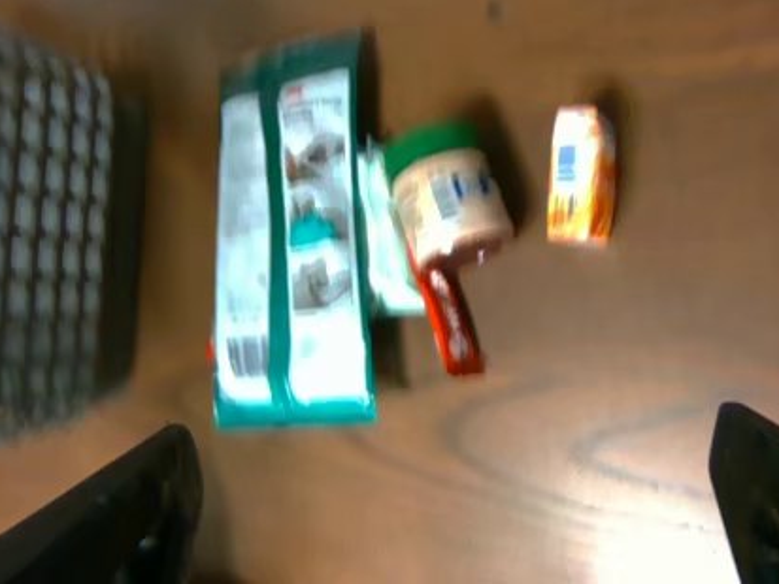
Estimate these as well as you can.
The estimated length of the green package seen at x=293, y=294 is 294 mm.
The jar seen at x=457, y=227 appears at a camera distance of 365 mm.
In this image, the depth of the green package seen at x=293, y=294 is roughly 445 mm.
